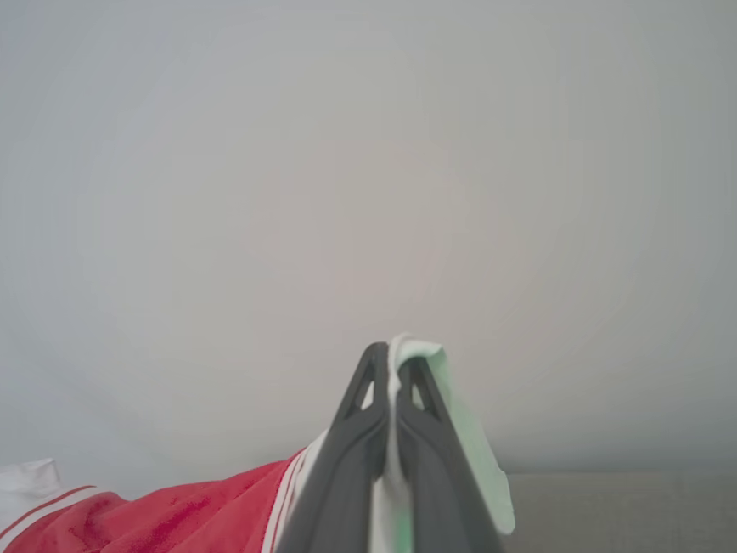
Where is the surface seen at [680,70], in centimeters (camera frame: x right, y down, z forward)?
(25.3, -16.8, 32.6)

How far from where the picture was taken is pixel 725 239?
1.239 ft

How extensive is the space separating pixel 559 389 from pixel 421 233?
0.267 metres

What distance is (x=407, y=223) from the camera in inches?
18.17

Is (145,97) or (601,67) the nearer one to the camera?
(601,67)

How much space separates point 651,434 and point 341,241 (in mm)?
456

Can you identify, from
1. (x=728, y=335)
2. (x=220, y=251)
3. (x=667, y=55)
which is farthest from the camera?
(x=220, y=251)

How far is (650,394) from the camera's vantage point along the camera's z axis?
48.2 cm

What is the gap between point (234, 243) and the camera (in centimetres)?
53.4

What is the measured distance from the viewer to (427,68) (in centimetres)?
37.1

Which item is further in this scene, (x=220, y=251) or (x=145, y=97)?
(x=220, y=251)

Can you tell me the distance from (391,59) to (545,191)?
7.48 inches

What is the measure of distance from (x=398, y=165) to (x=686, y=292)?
32.1cm

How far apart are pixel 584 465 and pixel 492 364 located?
208mm

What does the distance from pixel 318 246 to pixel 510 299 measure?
231mm

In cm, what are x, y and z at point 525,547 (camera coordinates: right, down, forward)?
(15.4, 26.7, 40.1)

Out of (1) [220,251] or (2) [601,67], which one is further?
(1) [220,251]

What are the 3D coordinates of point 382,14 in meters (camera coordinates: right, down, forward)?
(0.012, -0.211, 0.341)

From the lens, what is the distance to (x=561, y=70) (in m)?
0.351

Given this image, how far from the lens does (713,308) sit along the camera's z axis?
411mm

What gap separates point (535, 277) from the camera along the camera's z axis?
452 mm

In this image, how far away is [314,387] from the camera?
626 millimetres

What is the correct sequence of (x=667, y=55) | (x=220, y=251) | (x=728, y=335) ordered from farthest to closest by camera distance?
(x=220, y=251), (x=728, y=335), (x=667, y=55)
